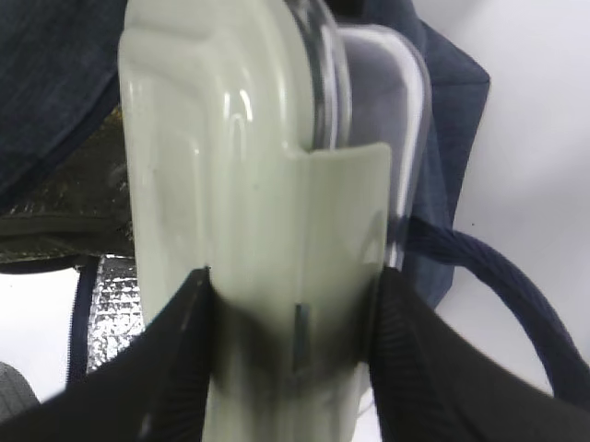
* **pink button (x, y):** no pink button visible
* **the spot at pixel <562, 24> camera distance:** 28.4 centimeters
* **camera distance the spot at pixel <557, 243> minus the spot at pixel <255, 150>:** 16.4 centimeters
